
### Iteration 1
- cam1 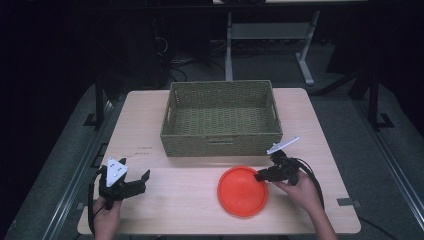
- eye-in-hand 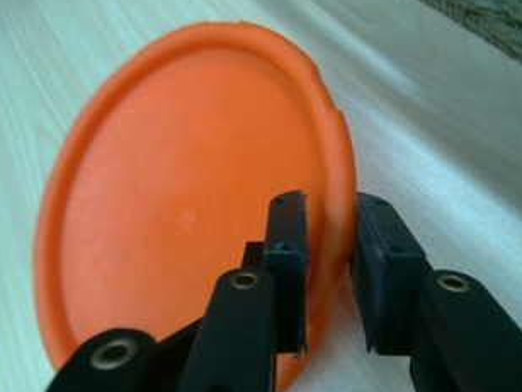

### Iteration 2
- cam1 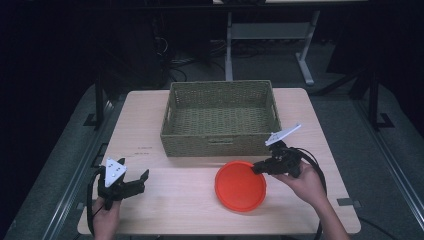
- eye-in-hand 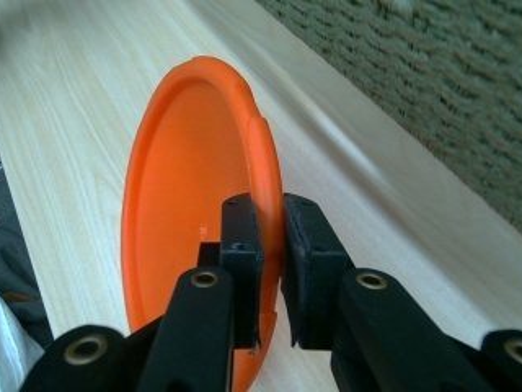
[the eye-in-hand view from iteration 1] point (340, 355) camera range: 4.7 inches.
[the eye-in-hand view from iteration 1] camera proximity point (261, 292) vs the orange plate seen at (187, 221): Point (261, 292).
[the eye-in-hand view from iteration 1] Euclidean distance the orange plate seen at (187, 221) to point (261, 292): 3.3 inches.
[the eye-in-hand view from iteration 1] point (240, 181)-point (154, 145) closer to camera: Point (240, 181).
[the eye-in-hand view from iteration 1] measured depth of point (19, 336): 7.0 inches.
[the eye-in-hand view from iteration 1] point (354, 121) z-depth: 5.7 inches.
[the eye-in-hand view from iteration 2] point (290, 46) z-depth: 10.2 inches.
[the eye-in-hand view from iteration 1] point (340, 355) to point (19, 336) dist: 5.9 inches.
